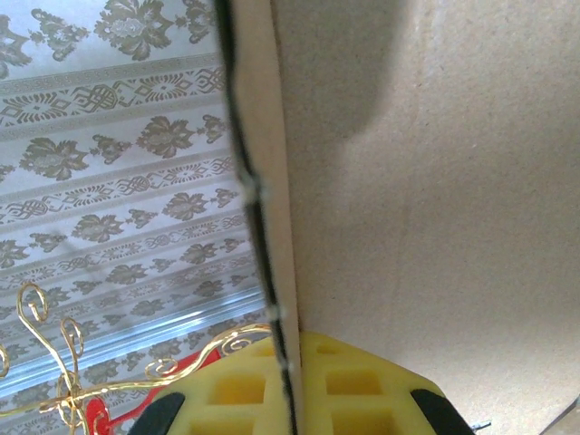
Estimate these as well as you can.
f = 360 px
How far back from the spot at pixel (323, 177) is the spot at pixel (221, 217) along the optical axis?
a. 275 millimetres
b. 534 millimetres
b
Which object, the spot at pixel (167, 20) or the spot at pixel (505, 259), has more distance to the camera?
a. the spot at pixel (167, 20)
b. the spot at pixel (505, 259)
a
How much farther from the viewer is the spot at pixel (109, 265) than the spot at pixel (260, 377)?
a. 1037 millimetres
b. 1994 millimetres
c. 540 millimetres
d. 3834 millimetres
c
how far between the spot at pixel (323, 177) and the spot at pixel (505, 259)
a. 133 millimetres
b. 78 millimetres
b
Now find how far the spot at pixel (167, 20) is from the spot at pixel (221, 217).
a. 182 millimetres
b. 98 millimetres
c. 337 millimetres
c
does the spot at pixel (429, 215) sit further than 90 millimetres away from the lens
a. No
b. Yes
b
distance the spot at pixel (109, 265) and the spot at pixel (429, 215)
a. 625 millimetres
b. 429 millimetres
a
